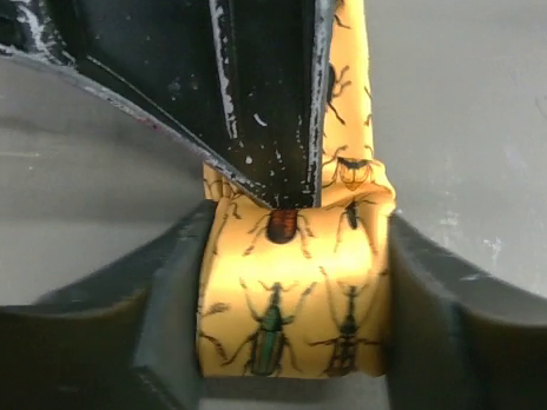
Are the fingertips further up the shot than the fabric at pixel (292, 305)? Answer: Yep
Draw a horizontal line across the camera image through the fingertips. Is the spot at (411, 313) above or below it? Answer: Below
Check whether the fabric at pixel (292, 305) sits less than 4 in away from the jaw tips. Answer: Yep
